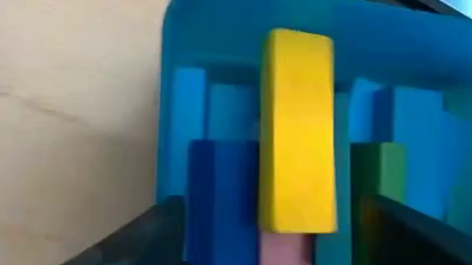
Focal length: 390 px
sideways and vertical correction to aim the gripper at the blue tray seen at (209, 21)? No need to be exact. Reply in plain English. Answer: I'd say 18mm to the left and 52mm up.
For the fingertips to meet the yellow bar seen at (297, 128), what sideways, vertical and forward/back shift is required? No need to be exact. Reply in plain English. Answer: That's 12mm to the right, 16mm up and 33mm forward.
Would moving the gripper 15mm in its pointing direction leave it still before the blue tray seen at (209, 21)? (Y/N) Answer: Y.
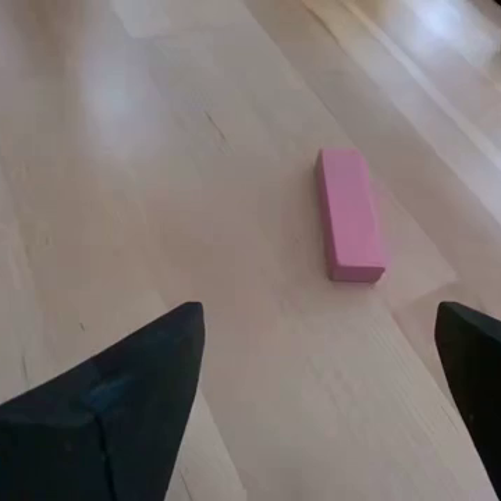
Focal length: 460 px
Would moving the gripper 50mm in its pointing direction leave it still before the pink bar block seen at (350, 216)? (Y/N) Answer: Y.
